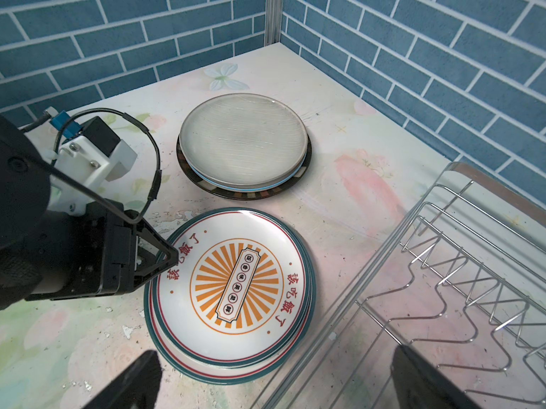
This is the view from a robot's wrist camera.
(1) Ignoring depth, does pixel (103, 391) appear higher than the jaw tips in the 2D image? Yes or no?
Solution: no
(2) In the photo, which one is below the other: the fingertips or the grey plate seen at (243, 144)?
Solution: the fingertips
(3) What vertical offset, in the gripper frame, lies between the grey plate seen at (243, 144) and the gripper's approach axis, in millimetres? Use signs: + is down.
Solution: -17
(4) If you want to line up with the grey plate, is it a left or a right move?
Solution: left
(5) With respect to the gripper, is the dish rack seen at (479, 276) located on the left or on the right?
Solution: right
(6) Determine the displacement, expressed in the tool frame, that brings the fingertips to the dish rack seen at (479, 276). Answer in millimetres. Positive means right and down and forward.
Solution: 303, 133, 214
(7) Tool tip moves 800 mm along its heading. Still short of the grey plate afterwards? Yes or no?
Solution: no
